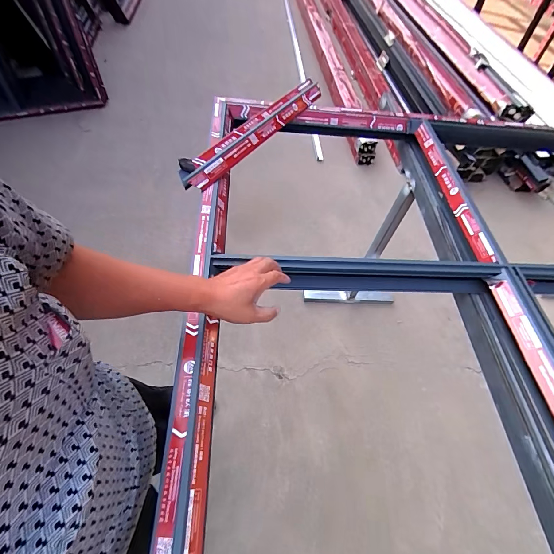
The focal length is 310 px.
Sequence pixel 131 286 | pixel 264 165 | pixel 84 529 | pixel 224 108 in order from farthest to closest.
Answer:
pixel 264 165, pixel 224 108, pixel 131 286, pixel 84 529

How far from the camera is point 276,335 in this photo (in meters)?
1.480

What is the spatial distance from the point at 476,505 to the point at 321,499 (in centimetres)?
61.4

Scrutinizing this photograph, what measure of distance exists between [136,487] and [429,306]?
1564 millimetres

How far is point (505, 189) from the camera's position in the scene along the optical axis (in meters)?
2.262

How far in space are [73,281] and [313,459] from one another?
3.914 ft

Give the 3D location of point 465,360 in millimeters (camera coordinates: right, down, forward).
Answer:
(922, 406, 1512)

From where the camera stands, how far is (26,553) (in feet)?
0.774

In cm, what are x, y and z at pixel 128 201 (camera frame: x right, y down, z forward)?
(-101.2, -51.4, 210.7)

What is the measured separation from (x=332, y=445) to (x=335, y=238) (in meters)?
1.159

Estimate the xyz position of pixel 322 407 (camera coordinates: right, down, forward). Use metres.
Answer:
(0.203, 0.580, 1.371)

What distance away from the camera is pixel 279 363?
142.6 centimetres

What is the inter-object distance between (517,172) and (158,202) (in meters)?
2.507

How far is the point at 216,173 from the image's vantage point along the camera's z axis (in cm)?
77.1

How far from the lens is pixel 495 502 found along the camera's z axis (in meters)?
1.201

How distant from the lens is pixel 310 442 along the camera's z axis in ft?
4.224

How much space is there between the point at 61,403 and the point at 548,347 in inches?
31.51

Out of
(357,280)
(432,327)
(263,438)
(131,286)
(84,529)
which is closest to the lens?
(84,529)

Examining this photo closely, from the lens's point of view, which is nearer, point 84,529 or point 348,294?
point 84,529

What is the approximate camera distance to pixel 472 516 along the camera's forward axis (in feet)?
3.930

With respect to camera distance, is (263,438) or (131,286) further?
(263,438)

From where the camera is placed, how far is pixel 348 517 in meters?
1.135
